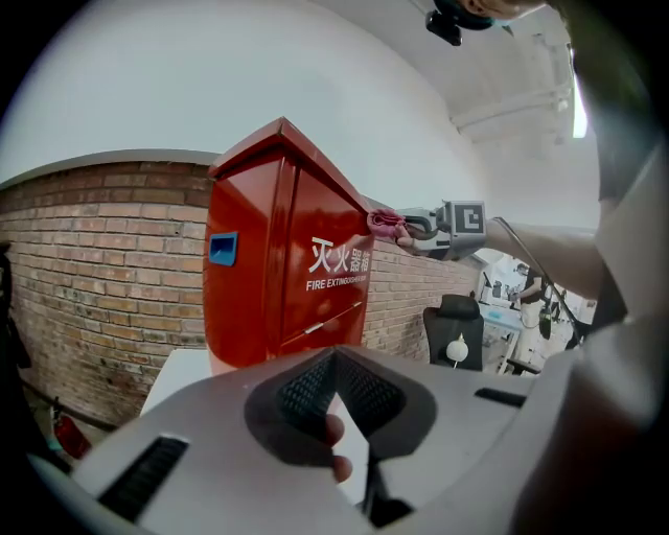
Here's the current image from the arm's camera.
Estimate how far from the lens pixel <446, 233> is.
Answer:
210 millimetres.
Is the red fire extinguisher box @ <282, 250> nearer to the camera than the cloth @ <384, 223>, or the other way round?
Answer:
The red fire extinguisher box.
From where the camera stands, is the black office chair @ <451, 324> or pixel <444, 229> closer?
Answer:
Pixel <444, 229>.
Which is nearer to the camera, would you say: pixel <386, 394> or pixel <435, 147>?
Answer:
Pixel <386, 394>.
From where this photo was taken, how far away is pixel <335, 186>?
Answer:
202 millimetres.
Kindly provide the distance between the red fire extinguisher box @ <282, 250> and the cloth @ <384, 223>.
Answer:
223 millimetres.
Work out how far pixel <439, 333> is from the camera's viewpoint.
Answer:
911 millimetres.
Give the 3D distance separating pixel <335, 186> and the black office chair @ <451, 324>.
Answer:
1197 millimetres.
